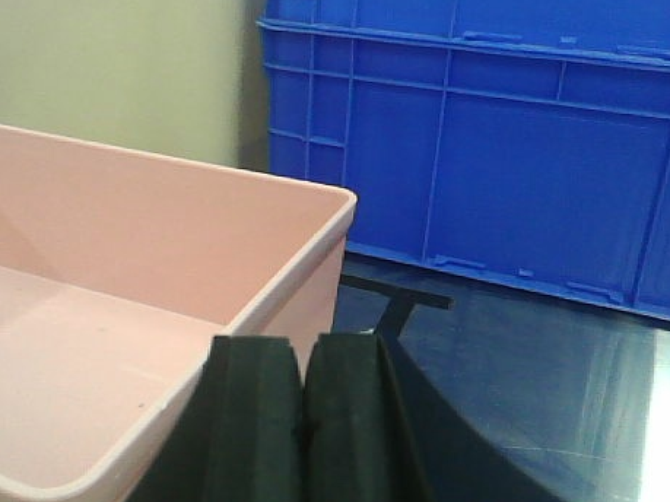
1. Give me the range from the camera to the spot at pixel <463, 362>. Answer in mm. Just the number.
433
2. The spot at pixel <317, 442> or the spot at pixel <419, 342>, which one's closer?
spot at pixel <317, 442>
3. Estimate the distance between the camera and the spot at pixel <10, 28>. Answer in mm. Just the number.
537
4. Can you see whether the spot at pixel <426, 491> or the spot at pixel <66, 301> is farther from the camera?
spot at pixel <66, 301>
